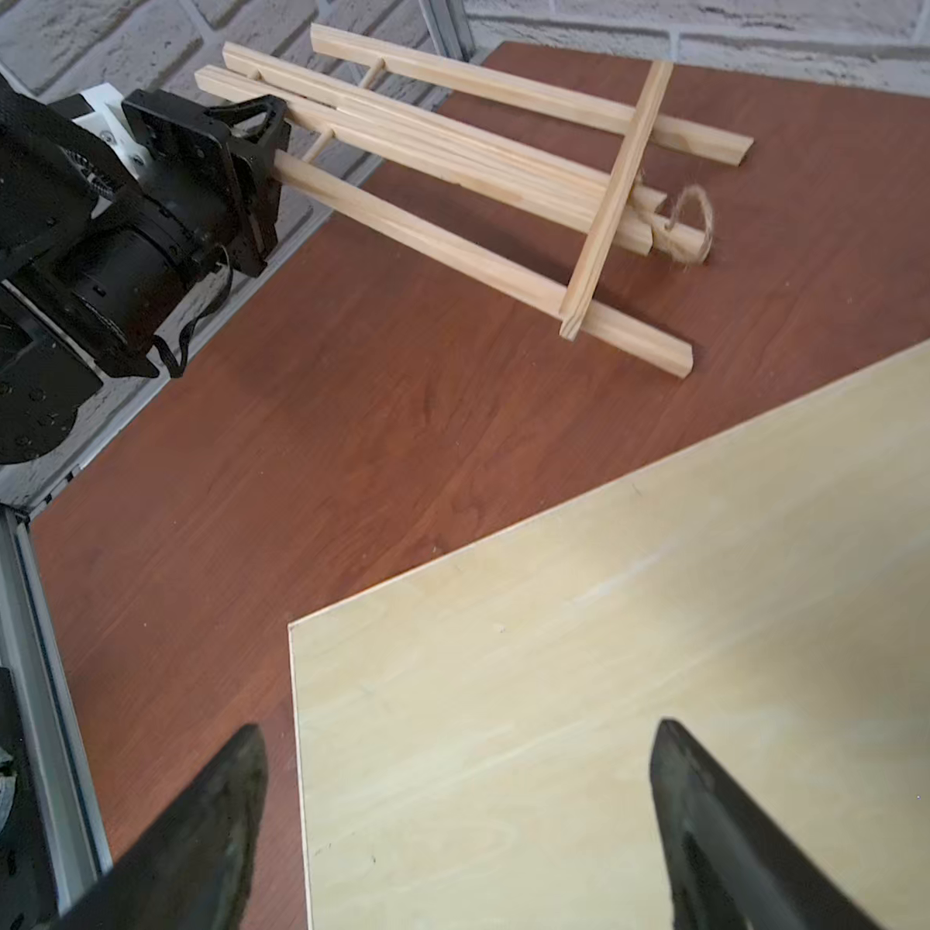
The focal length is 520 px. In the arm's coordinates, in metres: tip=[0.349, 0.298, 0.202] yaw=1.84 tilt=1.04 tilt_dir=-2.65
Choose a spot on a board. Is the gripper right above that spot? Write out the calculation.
Board: pixel (913, 586)
Where the gripper would land: (599, 776)
Error right in the image ≈ 0.148 m
Error up in the image ≈ 0.070 m
Image right, in the arm's axes = (cos(yaw), sin(yaw)) = (cos(1.84), sin(1.84)) = (-0.266, 0.964)
Image up, in the arm's axes = (-sin(yaw), cos(yaw)) = (-0.964, -0.266)
Move = error right · image right + error up · image up = 0.148 · (-0.266, 0.964) + 0.070 · (-0.964, -0.266) = (-0.107, 0.124) m
Target = tip + move = (0.349, 0.298) + (-0.107, 0.124) = (0.242, 0.422) m
Distance to move = √((-0.107)² + 0.124²) = 0.164 m
Lined up (within 0.02 m)? 0.164 ≥ 0.02, so no
